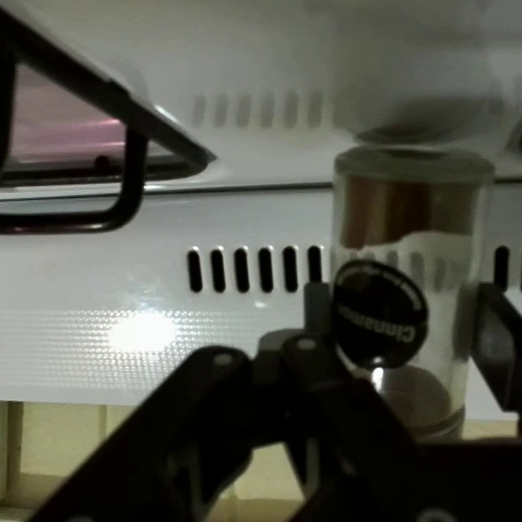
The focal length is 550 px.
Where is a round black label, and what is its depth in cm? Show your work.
Position in the image: (381, 314)
Edges: (380, 263), (380, 366)
Span in pixels = 366 - 263 = 103 px
True span ~ 2.8 cm
Depth = focal length * true span / span in pixels = 550 * 2.8 / 103 = 15.0 cm
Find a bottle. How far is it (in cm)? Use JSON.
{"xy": [415, 243], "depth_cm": 13.8}
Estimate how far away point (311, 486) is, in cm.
10.5
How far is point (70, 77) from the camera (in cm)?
12.3
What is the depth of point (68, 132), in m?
0.20
